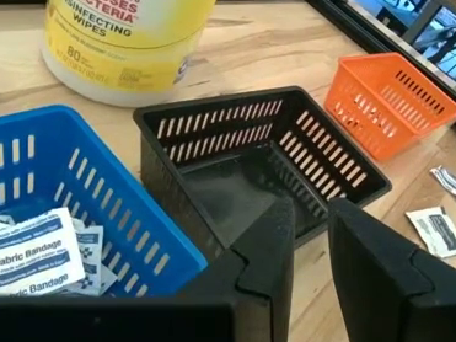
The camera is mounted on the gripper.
Which way should the orange tray at (385, 115) be pushed to move it toward the middle of the photo, right or left?
a. right b. left
b. left
Which way, left or right, should the robot turn its wrist to bring the orange tray at (385, 115) to the middle of the picture?
a. left b. right
b. right
